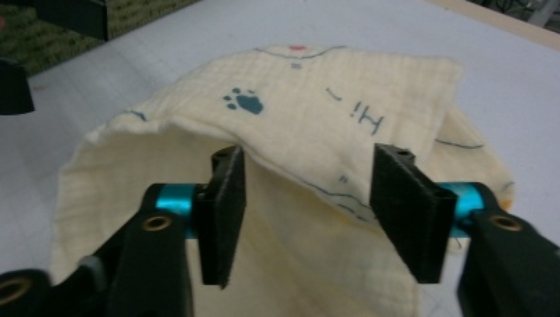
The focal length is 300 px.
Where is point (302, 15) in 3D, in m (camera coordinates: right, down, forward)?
(0.023, -0.149, 0.315)

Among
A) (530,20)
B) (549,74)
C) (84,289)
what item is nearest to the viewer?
(84,289)

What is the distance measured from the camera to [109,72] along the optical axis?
10.39 inches

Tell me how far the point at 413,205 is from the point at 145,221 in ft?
0.211

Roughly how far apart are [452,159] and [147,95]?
230 mm

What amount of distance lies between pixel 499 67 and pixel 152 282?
1.010ft

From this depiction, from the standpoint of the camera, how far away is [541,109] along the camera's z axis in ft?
0.739

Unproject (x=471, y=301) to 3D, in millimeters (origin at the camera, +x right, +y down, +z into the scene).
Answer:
(41, 31, 65)

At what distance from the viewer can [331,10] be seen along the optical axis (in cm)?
32.0

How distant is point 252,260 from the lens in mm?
158

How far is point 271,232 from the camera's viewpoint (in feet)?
0.545

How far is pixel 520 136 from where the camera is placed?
20.9 centimetres

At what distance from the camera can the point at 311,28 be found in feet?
0.982

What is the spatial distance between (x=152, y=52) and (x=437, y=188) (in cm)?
28.3

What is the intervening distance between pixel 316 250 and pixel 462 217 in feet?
0.276

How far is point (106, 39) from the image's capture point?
0.178 m

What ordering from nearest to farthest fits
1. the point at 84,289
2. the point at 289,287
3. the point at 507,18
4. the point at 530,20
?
1. the point at 84,289
2. the point at 289,287
3. the point at 507,18
4. the point at 530,20

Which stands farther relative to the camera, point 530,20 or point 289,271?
point 530,20

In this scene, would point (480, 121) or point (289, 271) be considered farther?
point (480, 121)

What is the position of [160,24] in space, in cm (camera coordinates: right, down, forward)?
(-12.4, -14.0, 31.0)

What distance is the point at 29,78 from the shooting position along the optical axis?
0.262 metres

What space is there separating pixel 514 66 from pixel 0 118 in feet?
1.384

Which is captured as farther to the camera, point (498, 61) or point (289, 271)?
point (498, 61)
